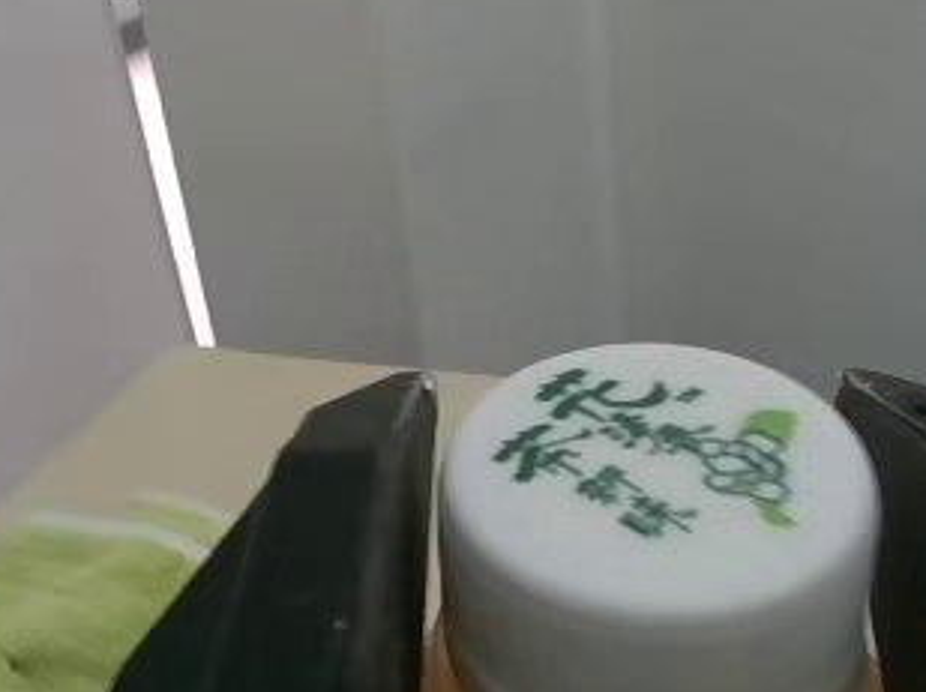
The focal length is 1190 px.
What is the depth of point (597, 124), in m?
0.829
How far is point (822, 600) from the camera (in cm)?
7.2
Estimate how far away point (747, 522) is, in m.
0.075
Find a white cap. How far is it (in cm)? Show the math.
Location: (657, 510)
Opposite edges: (445, 573), (870, 573)
Apparent size = 870 - 445 = 425 px
Physical size: about 2.7 cm
Distance = focal length * physical size / apparent size = 1190 * 2.7 / 425 = 7.6 cm
